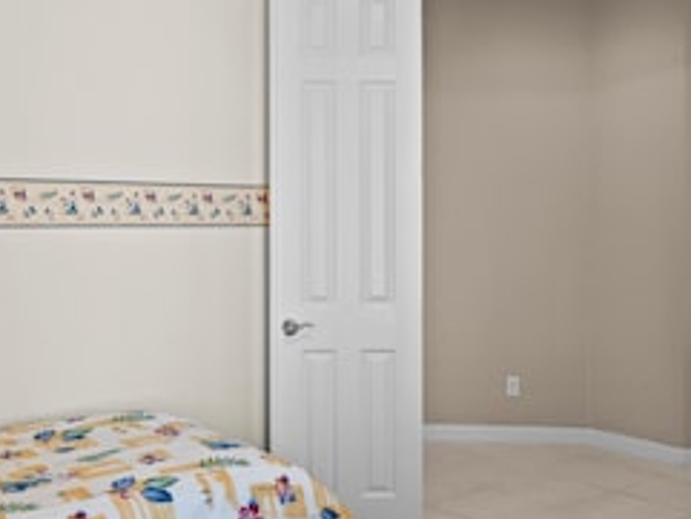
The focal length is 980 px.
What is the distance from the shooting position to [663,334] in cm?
515

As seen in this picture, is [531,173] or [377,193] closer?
[377,193]

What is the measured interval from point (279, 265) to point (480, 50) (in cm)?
229

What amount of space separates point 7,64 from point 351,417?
1.82 m

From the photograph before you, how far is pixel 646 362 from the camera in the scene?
5.24 meters

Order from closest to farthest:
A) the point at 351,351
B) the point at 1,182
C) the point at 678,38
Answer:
the point at 1,182 < the point at 351,351 < the point at 678,38

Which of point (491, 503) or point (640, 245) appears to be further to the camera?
point (640, 245)

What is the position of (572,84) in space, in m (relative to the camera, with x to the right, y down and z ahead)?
(1.27, -0.99, 5.44)

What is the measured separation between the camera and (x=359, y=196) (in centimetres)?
384

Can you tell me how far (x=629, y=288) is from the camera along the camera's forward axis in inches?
209

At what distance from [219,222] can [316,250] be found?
1.30 feet

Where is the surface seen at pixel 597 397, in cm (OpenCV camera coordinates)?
(140, 75, 550)

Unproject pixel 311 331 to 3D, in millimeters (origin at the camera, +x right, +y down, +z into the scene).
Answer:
(-133, 274, 3863)

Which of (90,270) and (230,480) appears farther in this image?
(90,270)

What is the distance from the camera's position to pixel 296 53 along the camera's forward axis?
382cm

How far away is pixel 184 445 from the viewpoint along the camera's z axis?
2.91 metres

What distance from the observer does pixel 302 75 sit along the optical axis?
12.6 feet

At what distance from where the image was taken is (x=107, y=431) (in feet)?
10.3

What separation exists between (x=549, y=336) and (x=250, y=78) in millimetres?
2531

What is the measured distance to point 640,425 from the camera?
5.26 meters

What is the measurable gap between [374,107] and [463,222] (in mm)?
1891

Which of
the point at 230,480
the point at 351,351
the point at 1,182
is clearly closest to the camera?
the point at 230,480

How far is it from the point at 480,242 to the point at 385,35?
204 centimetres
